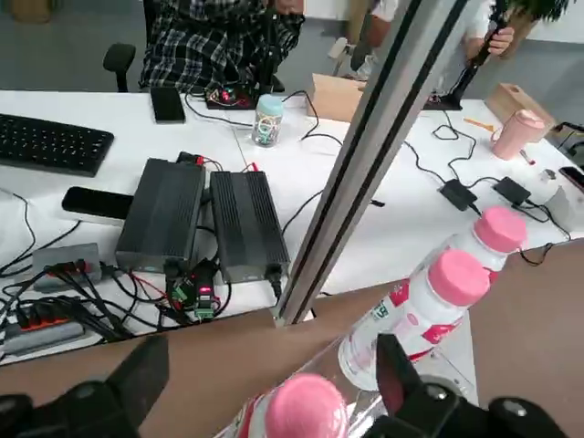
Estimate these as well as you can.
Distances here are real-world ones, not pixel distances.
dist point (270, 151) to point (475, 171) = 667 millimeters
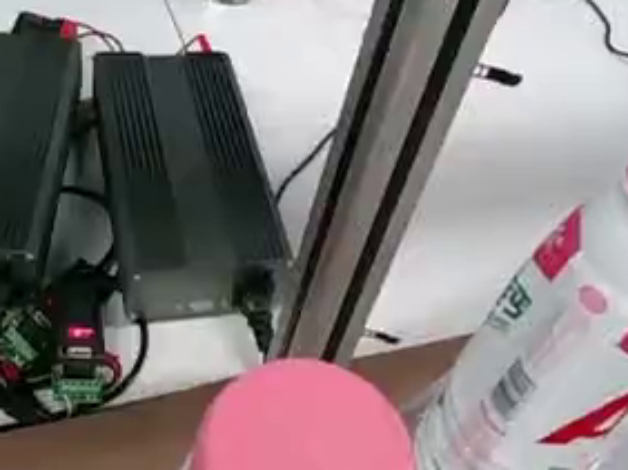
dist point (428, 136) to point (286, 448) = 280 millimeters
